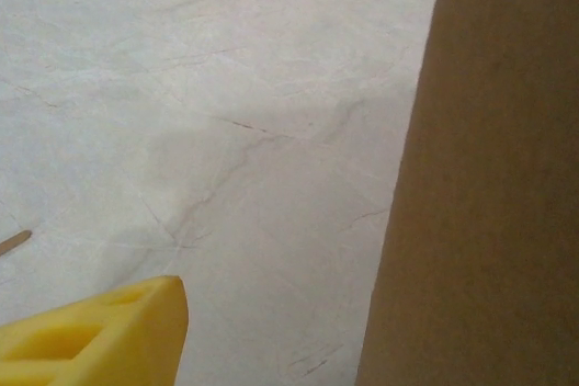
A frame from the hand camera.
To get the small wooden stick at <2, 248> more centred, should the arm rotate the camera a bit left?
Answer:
yes
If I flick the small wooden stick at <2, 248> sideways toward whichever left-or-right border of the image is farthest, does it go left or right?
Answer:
right
